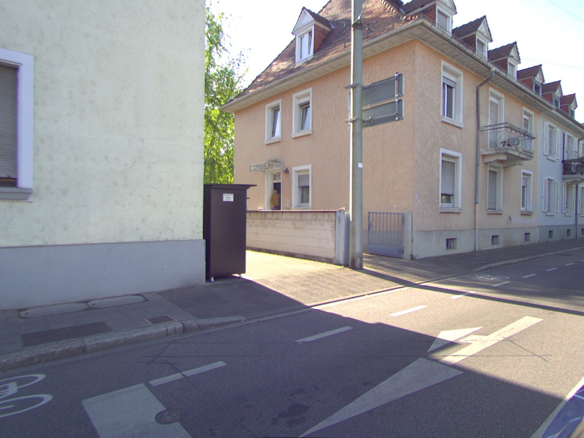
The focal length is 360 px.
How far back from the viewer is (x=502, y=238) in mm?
16757

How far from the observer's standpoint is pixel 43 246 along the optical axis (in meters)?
5.51

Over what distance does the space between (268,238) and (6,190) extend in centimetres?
820

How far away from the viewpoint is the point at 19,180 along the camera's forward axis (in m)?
5.37

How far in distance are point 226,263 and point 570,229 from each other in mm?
25759

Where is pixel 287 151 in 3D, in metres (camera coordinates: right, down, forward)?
(-0.22, -3.10, 17.27)

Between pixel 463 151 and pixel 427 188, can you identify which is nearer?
pixel 427 188

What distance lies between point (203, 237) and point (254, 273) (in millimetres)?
1632

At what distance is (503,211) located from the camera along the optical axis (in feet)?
54.9

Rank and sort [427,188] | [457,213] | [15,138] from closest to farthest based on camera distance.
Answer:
1. [15,138]
2. [427,188]
3. [457,213]

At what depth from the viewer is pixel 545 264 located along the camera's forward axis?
11.6 metres

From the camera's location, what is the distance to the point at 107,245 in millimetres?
6091

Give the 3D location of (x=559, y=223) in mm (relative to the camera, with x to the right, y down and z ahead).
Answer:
(16583, 275, 22367)

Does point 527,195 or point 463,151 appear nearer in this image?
point 463,151

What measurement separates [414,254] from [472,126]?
637cm

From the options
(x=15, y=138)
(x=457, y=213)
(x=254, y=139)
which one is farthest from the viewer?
(x=254, y=139)

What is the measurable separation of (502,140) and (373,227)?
6.75 m

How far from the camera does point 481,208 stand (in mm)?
15410

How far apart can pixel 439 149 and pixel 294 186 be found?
655cm

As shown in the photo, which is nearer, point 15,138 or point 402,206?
point 15,138

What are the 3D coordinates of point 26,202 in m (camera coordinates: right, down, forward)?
(-3.96, -0.24, 5.43)

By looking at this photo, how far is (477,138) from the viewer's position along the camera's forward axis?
15.0 m

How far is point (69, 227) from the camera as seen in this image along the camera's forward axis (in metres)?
5.77
